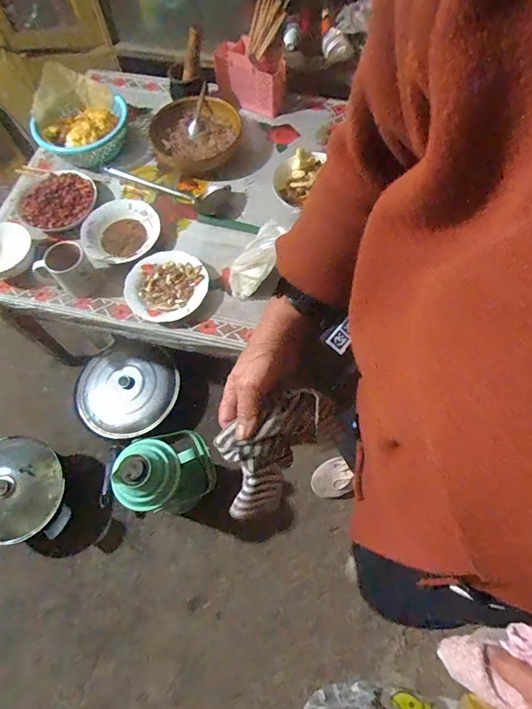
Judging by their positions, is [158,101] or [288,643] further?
[158,101]

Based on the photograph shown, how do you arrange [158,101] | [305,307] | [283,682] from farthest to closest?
1. [158,101]
2. [283,682]
3. [305,307]

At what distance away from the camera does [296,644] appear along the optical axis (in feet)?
3.311

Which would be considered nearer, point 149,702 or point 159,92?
point 149,702

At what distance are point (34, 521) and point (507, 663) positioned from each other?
1033 millimetres

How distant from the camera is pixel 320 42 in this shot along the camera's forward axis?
1122mm

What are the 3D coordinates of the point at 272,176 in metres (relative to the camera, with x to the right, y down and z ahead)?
(0.015, -0.433, 0.975)

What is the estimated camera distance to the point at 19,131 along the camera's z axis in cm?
147.9

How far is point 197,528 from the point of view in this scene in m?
1.120

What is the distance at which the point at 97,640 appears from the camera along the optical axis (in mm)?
1046

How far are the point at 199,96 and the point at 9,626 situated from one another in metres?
1.442

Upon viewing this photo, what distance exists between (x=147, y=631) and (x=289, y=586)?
0.386 meters

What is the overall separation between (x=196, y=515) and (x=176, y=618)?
9.97 inches

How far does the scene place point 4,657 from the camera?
102.8 centimetres

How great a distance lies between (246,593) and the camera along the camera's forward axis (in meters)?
1.064

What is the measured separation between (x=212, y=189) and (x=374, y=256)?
84.7 cm

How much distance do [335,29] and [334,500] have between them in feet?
4.140

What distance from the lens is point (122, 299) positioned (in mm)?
849

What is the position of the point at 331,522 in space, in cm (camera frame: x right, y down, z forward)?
(18.1, 46.6, 111.5)

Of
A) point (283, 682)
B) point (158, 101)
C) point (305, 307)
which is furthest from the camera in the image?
point (158, 101)

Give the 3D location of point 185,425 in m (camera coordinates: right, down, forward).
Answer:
(-0.244, 0.216, 1.224)

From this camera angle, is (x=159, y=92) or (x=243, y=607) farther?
(x=159, y=92)

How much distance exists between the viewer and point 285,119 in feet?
3.487
